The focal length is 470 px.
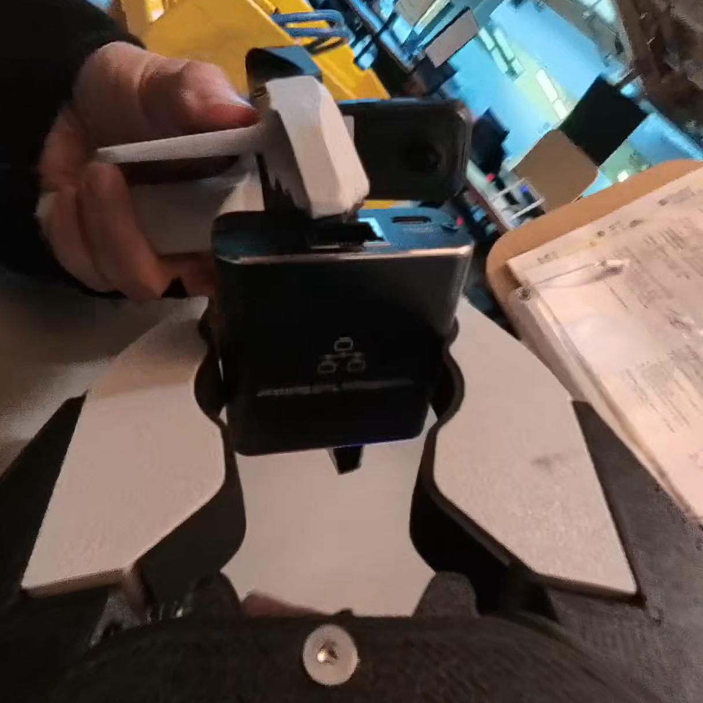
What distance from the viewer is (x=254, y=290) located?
0.089m

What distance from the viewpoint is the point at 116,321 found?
202mm

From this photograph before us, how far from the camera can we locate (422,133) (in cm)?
20.5

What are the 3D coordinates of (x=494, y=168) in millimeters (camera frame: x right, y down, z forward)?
(1322, -1744, 4378)

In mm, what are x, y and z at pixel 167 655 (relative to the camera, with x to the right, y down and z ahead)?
(-20, 32, 50)

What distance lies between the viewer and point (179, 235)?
0.514 feet

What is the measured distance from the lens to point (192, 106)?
133mm

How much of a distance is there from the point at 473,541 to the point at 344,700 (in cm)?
2.8

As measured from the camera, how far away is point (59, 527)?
6.6cm

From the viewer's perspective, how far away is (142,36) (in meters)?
0.289

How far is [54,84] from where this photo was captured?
0.514ft

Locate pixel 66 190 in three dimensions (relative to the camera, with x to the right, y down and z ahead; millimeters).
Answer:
(-99, -56, 153)

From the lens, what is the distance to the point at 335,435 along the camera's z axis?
0.386ft
